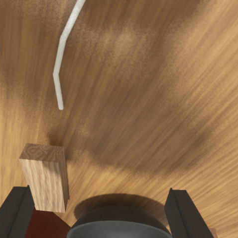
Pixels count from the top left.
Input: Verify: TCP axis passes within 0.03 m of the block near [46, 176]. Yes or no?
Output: No.
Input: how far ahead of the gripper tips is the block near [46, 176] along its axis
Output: 0.033 m.
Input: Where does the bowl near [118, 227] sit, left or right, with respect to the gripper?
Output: Right.
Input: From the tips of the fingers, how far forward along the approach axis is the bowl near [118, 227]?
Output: 0.055 m.
